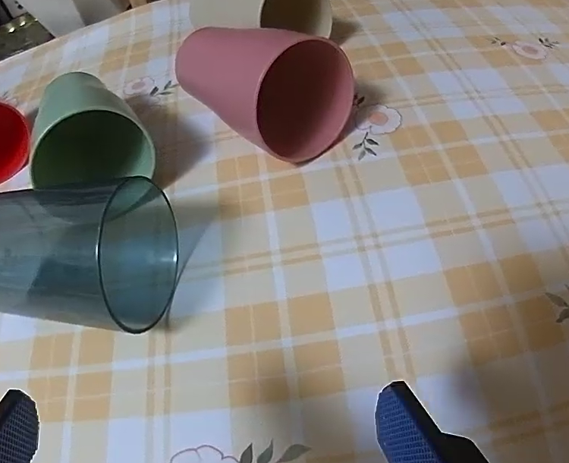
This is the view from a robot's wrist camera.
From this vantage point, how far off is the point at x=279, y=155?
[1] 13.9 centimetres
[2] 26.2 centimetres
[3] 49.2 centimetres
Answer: 2
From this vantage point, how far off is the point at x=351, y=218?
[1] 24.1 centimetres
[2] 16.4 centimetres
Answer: 1
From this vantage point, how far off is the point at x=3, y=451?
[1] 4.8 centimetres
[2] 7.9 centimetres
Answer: 2
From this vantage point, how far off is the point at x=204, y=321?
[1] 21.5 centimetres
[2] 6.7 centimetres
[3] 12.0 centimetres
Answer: 1
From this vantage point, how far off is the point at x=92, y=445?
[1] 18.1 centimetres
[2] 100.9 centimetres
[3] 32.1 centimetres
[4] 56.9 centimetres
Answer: 1
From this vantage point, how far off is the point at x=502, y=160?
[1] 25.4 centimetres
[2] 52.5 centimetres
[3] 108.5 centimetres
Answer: 1
